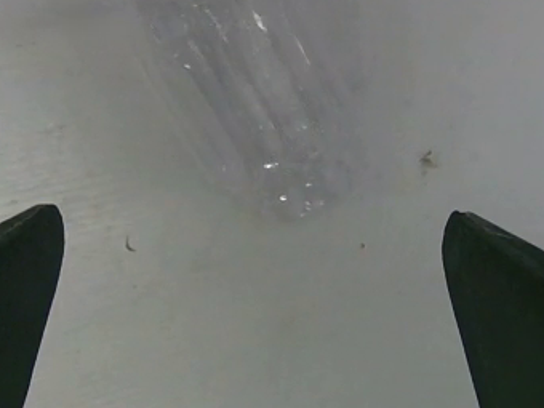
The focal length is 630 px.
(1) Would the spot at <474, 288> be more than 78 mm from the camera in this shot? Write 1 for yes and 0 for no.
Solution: 1
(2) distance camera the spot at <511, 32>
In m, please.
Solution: 0.289 m
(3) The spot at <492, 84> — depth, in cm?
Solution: 29.7 cm
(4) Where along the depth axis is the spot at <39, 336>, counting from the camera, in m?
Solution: 0.137 m
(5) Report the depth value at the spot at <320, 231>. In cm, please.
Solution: 29.9 cm
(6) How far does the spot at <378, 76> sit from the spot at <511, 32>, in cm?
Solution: 7.0 cm
